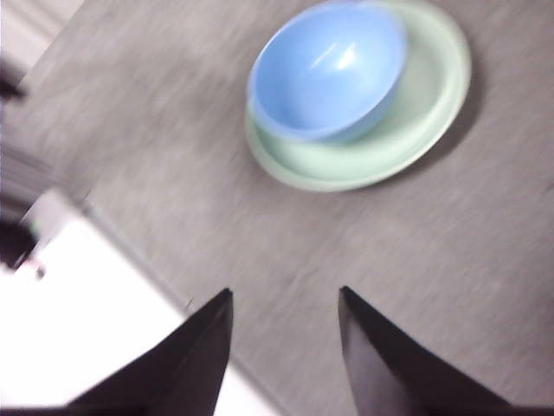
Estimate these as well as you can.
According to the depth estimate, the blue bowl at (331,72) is 0.39 m from the camera.
